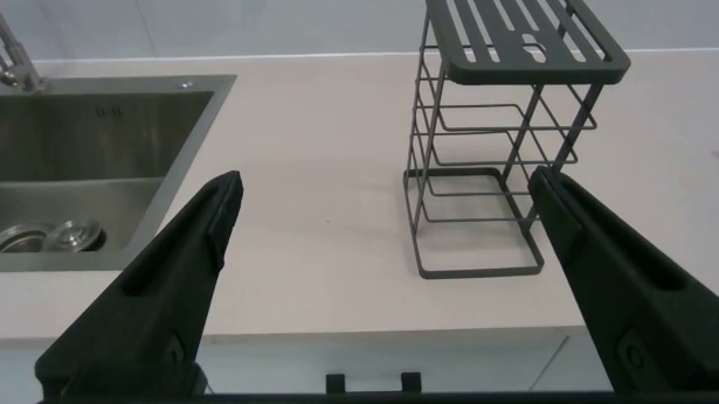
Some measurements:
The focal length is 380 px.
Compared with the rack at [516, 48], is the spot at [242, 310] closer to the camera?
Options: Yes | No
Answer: No
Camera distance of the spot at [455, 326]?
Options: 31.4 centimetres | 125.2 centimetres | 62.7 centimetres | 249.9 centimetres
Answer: 31.4 centimetres
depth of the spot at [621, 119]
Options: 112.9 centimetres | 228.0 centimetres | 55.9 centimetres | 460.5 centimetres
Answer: 55.9 centimetres
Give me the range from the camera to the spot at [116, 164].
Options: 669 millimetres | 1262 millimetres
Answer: 669 millimetres
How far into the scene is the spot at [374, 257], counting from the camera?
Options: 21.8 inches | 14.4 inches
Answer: 14.4 inches
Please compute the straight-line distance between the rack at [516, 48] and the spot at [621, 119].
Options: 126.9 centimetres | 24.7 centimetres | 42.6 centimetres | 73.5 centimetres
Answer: 42.6 centimetres
